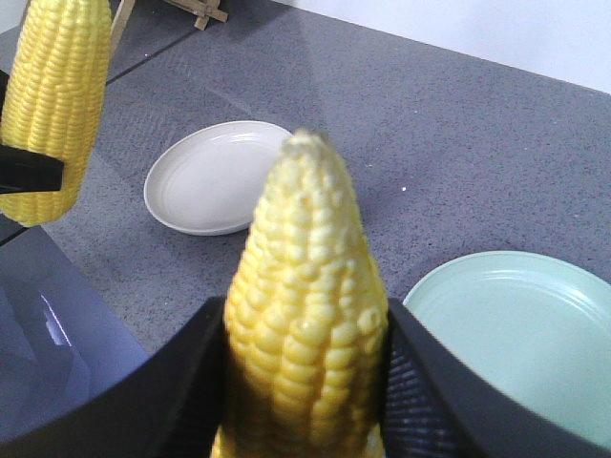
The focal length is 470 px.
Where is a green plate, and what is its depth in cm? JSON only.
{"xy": [522, 317], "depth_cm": 39.8}
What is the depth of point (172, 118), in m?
0.729
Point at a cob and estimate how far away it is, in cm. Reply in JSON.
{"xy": [306, 323], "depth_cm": 9.0}
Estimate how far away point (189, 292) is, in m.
0.485
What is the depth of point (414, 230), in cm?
49.0
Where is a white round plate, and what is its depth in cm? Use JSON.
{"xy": [204, 183], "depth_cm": 59.2}
